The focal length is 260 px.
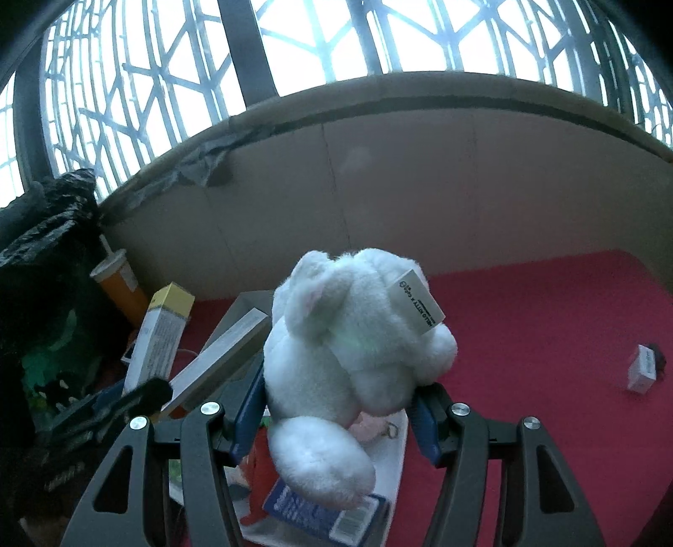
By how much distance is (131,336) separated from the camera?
35.6 centimetres

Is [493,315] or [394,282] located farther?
[493,315]

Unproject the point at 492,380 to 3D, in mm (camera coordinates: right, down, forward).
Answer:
(172, 97, 228)

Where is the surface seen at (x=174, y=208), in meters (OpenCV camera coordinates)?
(-0.265, -0.137, 0.360)

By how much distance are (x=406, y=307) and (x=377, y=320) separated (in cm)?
1.1

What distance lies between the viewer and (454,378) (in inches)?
9.68

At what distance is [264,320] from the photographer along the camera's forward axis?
28.3cm

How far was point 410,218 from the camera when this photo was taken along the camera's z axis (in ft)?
1.12

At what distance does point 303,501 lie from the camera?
0.14 metres

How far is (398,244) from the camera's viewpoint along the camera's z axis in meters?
0.37

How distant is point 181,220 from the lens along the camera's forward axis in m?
0.37

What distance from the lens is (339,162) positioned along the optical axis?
1.013 ft

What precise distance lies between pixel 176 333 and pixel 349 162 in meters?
0.28

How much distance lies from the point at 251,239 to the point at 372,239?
0.19 m

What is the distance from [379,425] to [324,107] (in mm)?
385

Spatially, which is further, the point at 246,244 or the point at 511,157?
the point at 246,244

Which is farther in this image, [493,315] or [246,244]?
[246,244]

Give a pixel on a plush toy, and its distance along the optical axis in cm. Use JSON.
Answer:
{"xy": [348, 336], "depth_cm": 8.7}
